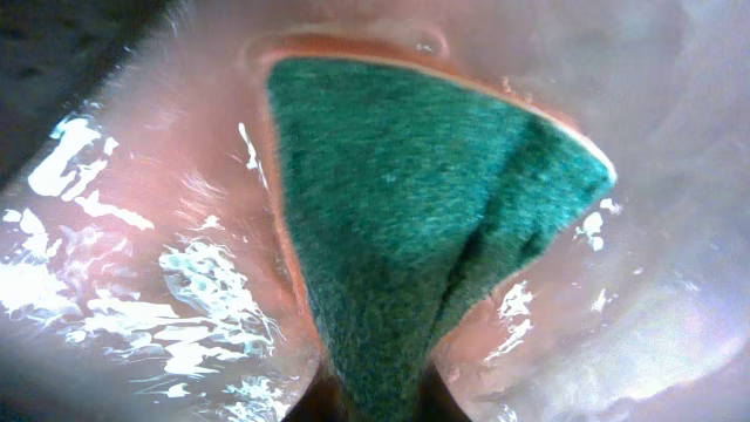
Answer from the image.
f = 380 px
In the wrist camera image, the vertical offset of the green sponge from the gripper's pointing line is 4.2 cm up.
The gripper's remaining advance to be level with the green sponge is 0.5 cm.
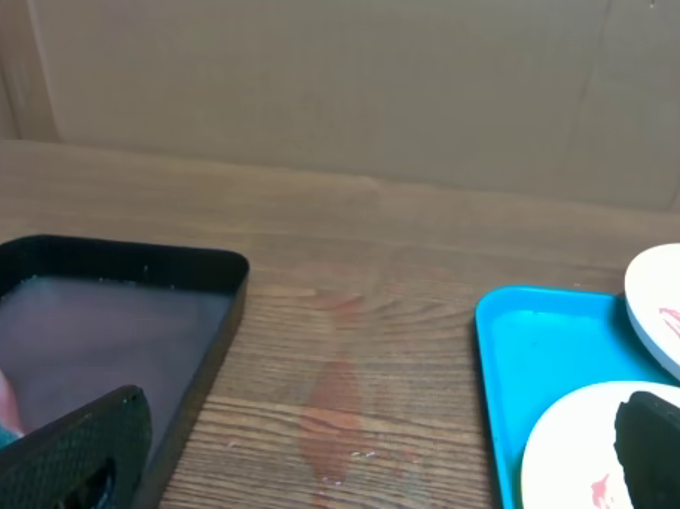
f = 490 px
The gripper's remaining advance to be level with the black tray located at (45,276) is 25.7 cm.
